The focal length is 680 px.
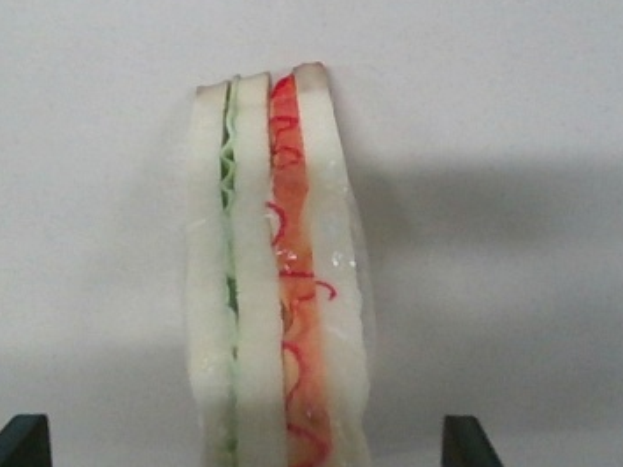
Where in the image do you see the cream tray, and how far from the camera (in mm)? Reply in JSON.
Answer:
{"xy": [580, 130], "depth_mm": 244}

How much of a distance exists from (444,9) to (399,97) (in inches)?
1.32

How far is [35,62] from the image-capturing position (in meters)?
0.238

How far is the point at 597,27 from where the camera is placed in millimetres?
234

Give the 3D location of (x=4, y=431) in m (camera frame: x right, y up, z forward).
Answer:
(-0.062, -0.040, 0.138)

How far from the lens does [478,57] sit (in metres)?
0.237

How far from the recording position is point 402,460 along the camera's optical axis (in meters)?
0.281

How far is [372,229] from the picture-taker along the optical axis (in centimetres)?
25.4

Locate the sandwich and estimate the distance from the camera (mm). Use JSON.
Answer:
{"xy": [272, 325], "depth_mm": 184}

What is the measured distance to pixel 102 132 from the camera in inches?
9.65

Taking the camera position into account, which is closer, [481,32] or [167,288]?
[481,32]

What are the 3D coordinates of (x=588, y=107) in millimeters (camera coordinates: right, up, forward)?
(99, 45, 242)

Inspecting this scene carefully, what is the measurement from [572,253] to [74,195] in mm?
187

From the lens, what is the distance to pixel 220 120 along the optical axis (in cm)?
22.8

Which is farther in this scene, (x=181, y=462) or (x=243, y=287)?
(x=181, y=462)

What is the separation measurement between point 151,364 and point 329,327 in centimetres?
11.3

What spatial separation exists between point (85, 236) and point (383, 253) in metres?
0.113

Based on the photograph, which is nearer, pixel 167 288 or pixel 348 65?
pixel 348 65

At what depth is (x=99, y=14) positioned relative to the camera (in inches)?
9.21
